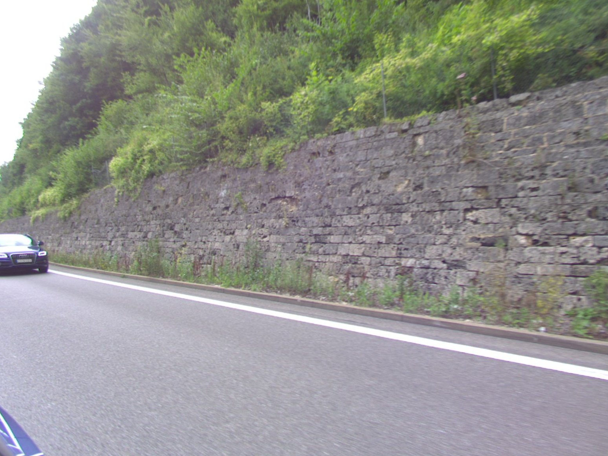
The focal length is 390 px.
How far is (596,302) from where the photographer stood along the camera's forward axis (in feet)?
18.1

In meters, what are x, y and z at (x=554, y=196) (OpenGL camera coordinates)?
(3.98, 0.48, -6.14)

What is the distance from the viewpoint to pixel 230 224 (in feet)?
39.1

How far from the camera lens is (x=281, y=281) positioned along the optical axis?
952 centimetres

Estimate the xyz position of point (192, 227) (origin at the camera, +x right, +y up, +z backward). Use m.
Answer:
(-3.80, 0.01, -13.47)

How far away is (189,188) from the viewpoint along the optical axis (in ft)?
46.5

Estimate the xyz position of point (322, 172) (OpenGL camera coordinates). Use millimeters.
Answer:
(449, 1341, -9779)

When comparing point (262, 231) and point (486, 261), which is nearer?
point (486, 261)

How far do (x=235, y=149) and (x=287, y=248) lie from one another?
4762 millimetres

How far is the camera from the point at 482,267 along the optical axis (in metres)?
6.66

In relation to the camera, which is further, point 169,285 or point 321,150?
point 169,285

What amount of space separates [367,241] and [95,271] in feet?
40.5

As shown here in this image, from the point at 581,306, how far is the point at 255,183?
844 cm

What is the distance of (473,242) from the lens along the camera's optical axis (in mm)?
6860

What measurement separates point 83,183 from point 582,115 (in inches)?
982

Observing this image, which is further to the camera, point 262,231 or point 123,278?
point 123,278

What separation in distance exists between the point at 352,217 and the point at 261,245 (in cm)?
301

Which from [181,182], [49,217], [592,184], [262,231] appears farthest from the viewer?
[49,217]

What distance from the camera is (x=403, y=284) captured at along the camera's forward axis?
7307mm

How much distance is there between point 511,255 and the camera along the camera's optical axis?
6368 mm

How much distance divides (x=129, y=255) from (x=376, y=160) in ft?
39.4

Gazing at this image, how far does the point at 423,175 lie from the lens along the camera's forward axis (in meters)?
7.87

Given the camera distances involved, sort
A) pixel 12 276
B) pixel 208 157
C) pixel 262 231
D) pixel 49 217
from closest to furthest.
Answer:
1. pixel 262 231
2. pixel 208 157
3. pixel 12 276
4. pixel 49 217
